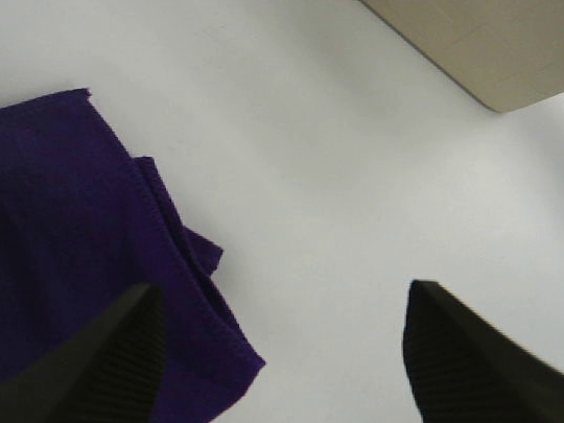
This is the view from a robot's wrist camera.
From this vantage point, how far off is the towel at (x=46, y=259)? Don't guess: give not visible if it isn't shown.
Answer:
8.1 inches
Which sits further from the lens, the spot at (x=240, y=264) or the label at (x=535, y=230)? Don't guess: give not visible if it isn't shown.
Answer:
not visible
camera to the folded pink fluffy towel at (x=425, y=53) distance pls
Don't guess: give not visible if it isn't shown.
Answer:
not visible
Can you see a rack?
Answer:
no
